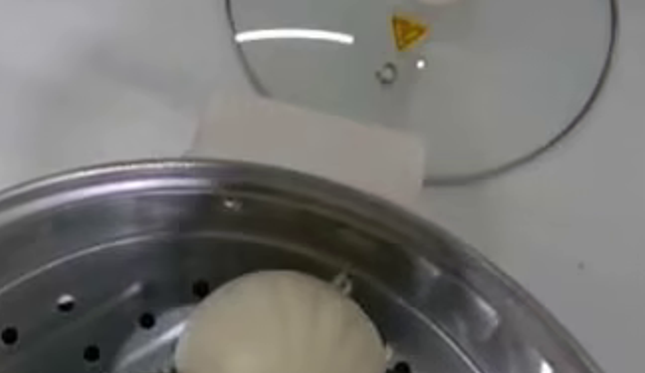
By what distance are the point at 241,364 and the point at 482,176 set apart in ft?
0.907

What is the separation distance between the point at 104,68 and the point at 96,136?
51 millimetres

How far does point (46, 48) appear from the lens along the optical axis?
0.448 metres

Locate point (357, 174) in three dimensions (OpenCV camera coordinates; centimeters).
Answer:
(1.1, -0.4, 22.3)

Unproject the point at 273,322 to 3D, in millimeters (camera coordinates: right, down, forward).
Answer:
(-17, 47, 224)

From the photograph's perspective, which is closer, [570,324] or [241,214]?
[241,214]

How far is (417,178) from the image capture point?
0.229 metres

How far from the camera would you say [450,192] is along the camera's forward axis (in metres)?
0.448

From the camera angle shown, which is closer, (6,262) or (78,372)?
(6,262)

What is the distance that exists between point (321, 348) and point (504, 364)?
6.6 centimetres

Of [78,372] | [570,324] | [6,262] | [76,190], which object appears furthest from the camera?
[570,324]

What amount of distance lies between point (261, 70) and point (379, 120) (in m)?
0.088

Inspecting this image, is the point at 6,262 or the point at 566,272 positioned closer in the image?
the point at 6,262

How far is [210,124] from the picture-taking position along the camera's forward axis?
22.6 centimetres

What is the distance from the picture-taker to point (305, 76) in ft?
1.506

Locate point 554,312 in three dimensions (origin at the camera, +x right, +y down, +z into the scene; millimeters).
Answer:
(147, 81, 430)

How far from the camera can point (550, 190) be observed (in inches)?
17.98

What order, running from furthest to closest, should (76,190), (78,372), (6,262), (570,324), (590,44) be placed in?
(590,44), (570,324), (78,372), (6,262), (76,190)

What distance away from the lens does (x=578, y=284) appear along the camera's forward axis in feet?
1.438

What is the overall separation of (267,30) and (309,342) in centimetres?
29.5

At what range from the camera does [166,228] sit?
25.2 centimetres

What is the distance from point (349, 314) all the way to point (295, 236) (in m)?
0.039

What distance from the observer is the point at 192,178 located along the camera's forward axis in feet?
0.644
